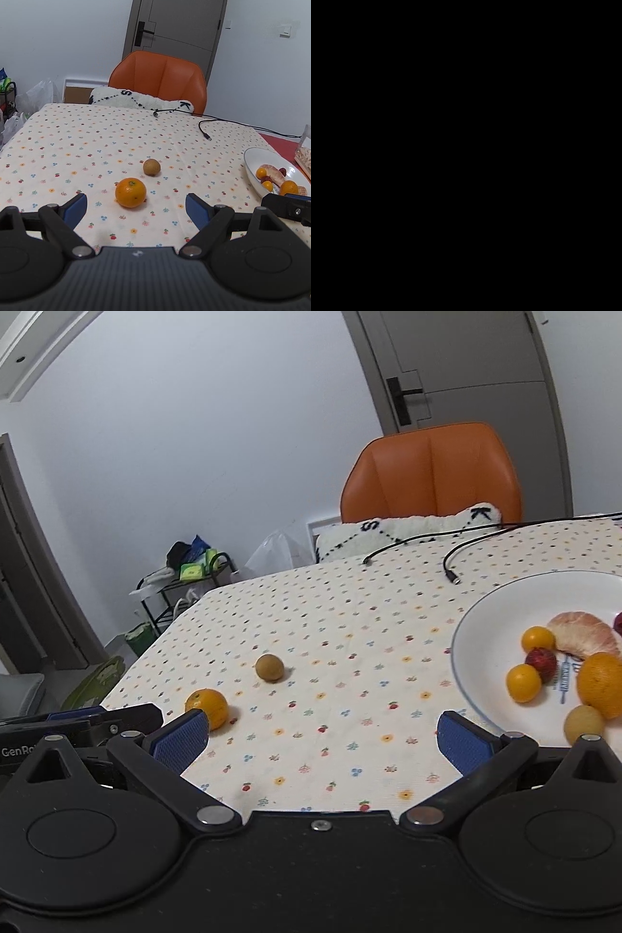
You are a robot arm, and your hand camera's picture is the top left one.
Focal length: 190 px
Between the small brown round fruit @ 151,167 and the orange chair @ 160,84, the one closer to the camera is the small brown round fruit.
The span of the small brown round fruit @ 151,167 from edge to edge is 1.1 inches.
